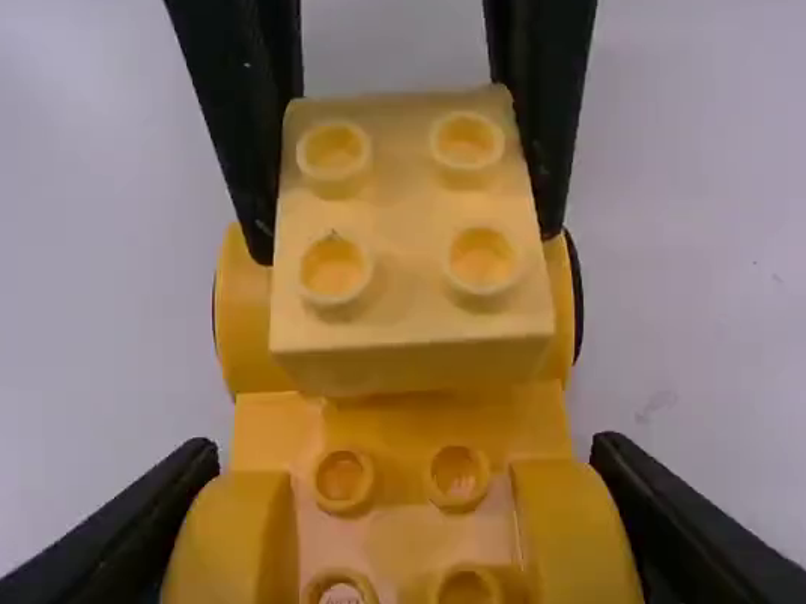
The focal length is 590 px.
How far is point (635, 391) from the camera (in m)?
0.11
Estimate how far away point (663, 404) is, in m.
0.11
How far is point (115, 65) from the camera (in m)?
0.17
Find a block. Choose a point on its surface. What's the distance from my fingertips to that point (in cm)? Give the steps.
Where the fingertips would meet: pixel (409, 469), depth ≈ 9.5 cm
Block: pixel (411, 284), depth ≈ 6.8 cm
Ahead = object depth - fingertip depth = 6.8 - 9.5 = -2.7 cm
Right of the fingertips ≈ 0.0 cm
Down from the fingertips ≈ -3.1 cm
Straight-line distance = √(ahead² + right² + down²) = √((-2.7)² + 0.0² + (-3.1)²) = 4.1 cm
